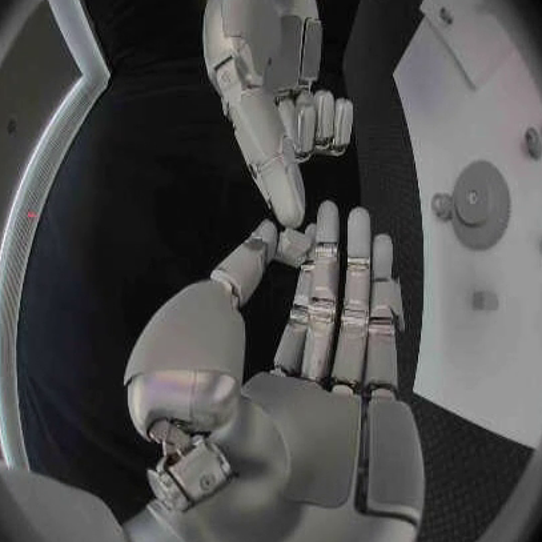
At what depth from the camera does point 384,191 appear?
255 millimetres

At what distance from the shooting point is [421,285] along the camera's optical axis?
0.16 meters

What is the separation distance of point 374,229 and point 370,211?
3.7 centimetres

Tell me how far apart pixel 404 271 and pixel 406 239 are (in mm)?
34

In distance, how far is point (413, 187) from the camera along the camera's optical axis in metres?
0.18

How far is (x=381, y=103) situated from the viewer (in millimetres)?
243

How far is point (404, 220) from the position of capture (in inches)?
8.00

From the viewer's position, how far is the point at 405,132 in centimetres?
18.8

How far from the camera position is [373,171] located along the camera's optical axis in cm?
29.0

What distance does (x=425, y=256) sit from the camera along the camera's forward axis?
15.8 centimetres

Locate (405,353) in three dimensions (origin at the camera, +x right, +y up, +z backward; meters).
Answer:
(0.164, -0.080, -0.174)

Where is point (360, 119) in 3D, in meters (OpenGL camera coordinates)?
(0.215, 0.289, -0.339)

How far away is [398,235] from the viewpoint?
0.21m

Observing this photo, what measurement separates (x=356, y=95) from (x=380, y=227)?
32.0 cm

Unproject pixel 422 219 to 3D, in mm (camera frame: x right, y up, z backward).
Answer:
(180, 49, -165)
